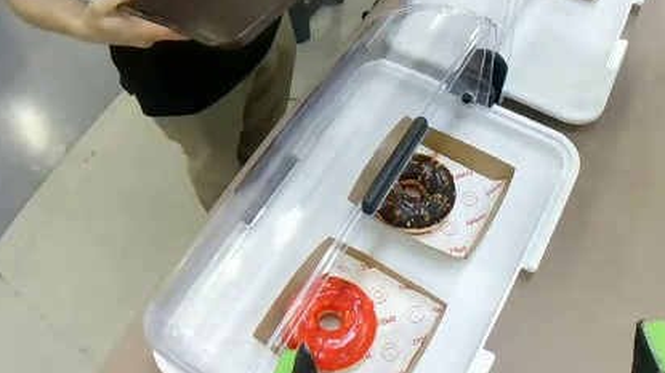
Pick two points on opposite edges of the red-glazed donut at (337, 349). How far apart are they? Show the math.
True size ≈ 7.4 cm
Edges: (305, 311), (371, 345)
Size in pixels = √((371 − 305)² + (345 − 311)²) = 74 px
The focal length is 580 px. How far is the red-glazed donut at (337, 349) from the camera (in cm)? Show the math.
Depth = focal length × true size / size in pixels = 580 × 7.4 / 74 = 58.0 cm
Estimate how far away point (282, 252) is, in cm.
61.5
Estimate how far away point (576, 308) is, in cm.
62.6
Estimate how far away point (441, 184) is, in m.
0.677
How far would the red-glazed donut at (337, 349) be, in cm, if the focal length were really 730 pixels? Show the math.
Depth = focal length × true size / size in pixels = 730 × 7.4 / 74 = 73.0 cm
